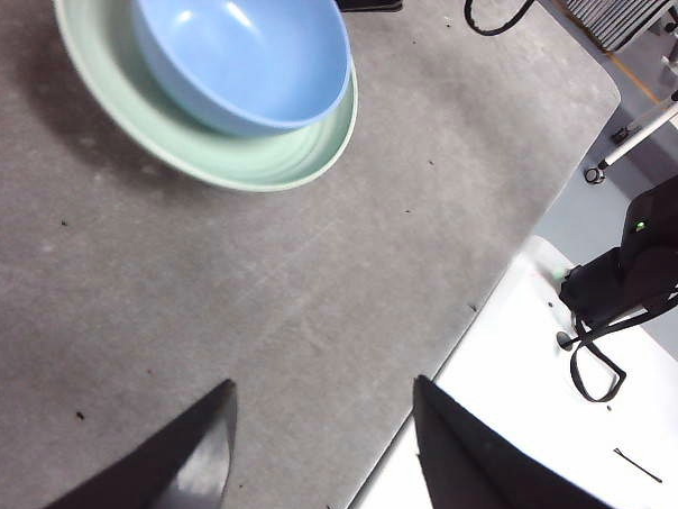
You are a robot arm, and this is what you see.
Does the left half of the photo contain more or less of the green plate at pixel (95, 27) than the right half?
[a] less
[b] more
b
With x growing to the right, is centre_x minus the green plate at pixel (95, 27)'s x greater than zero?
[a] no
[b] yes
b
